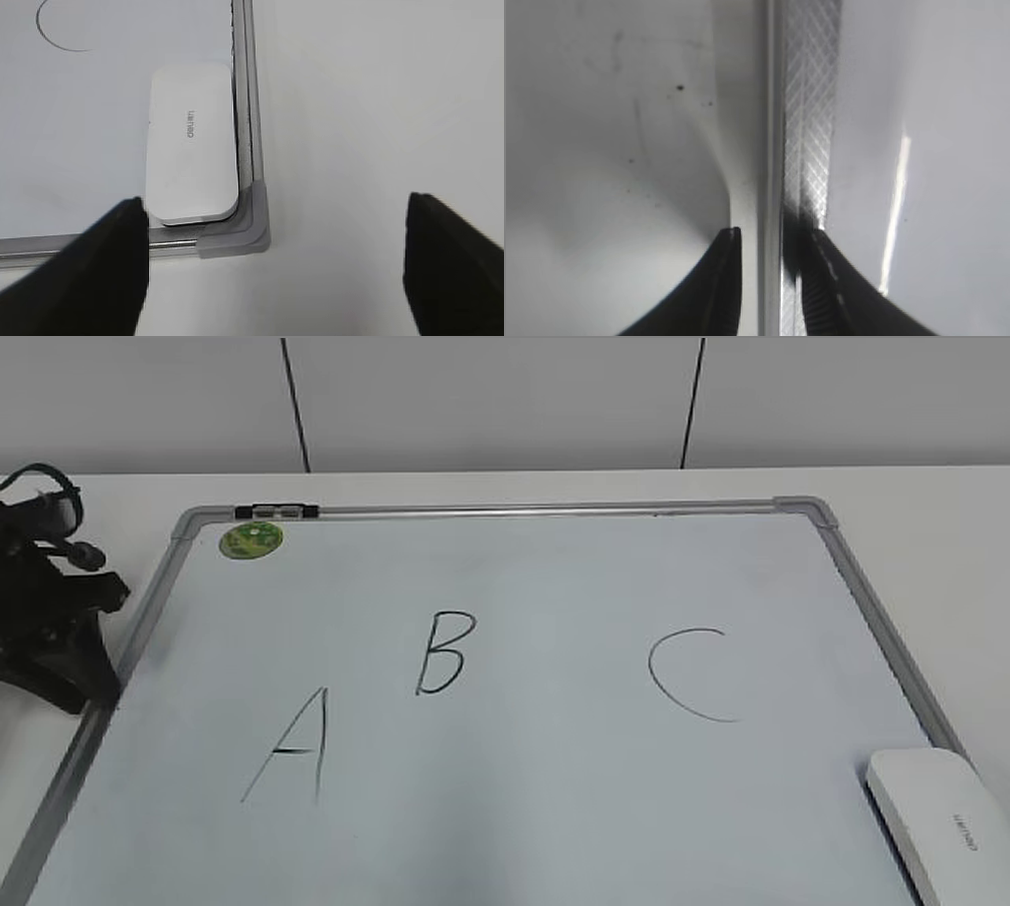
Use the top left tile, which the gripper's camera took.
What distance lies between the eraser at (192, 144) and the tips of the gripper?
8.8 inches.

